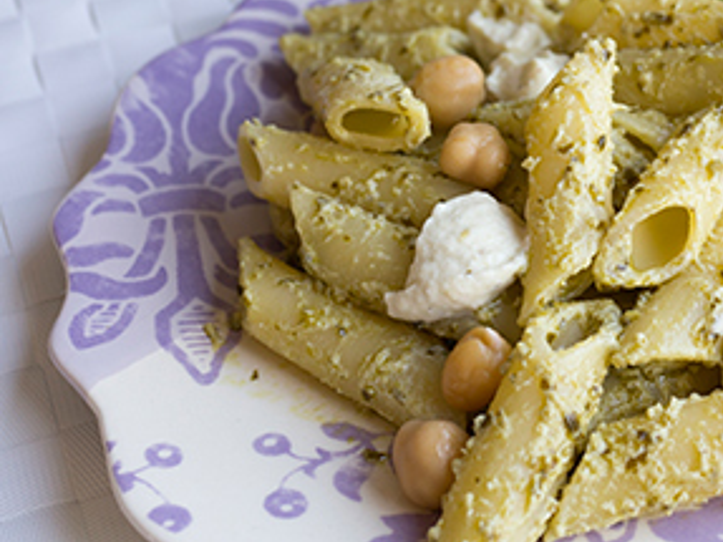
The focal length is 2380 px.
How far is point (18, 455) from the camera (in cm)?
40.1
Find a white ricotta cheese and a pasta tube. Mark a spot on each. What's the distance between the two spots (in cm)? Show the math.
White ricotta cheese: pixel (462, 258), depth ≈ 39.0 cm
Pasta tube: pixel (522, 449), depth ≈ 36.8 cm
Offset in the image plane ≈ 2.9 cm
Depth offset = 39.0 - 36.8 = 2.2 cm
Total distance = √(offset in the image plane² + depth offset²) = √(2.9² + 2.2²) = 3.6 cm
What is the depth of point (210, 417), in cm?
38.9
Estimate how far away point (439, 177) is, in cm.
41.7
